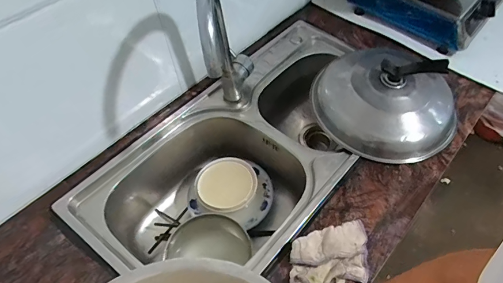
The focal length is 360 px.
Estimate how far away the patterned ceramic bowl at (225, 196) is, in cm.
85.4
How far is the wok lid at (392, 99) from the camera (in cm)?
79.9
